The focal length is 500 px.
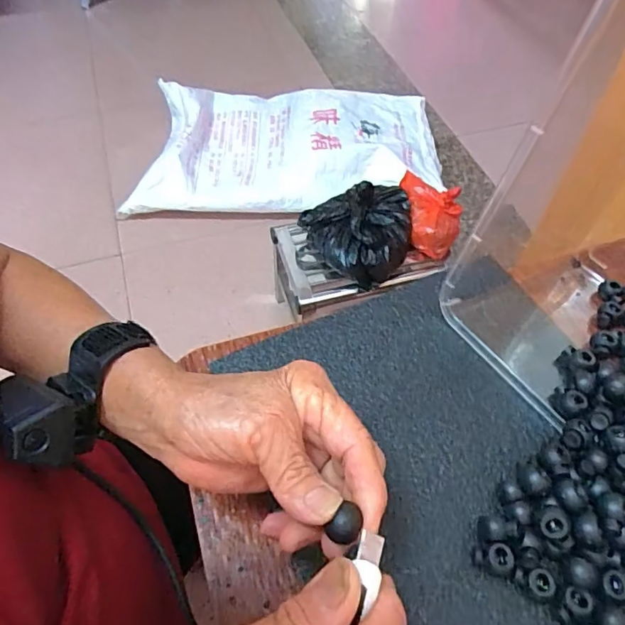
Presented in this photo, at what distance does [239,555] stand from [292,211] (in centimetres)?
92.7

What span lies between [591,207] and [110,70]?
1471mm

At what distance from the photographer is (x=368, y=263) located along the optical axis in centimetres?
79.0

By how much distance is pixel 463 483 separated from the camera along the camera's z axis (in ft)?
1.022

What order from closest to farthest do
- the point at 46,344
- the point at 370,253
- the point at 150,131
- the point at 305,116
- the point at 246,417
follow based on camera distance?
the point at 246,417 → the point at 46,344 → the point at 370,253 → the point at 305,116 → the point at 150,131

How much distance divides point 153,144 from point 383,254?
1001mm

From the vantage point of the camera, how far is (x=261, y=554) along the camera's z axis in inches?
11.59

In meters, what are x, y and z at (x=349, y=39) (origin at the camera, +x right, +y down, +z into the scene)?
(0.127, -0.931, 1.718)

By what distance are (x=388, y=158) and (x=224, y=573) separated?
3.364 feet

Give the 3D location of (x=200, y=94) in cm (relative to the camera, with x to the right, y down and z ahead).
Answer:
(-30.2, -58.8, 136.1)

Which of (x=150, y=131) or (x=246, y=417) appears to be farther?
(x=150, y=131)

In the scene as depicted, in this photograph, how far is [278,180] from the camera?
1184 millimetres

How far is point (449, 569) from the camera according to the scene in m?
0.283

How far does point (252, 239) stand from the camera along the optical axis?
3.812ft

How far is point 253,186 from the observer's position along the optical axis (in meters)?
1.190

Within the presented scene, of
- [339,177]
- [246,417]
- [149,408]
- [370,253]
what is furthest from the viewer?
[339,177]

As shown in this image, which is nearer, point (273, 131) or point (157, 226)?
point (157, 226)

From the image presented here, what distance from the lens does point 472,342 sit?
369mm

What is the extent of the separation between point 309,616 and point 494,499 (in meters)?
0.162

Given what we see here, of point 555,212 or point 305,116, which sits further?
point 305,116

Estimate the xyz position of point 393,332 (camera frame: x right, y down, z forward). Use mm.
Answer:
(61, 15, 375)

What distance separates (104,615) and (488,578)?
22.0 centimetres

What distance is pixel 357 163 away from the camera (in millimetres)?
1163
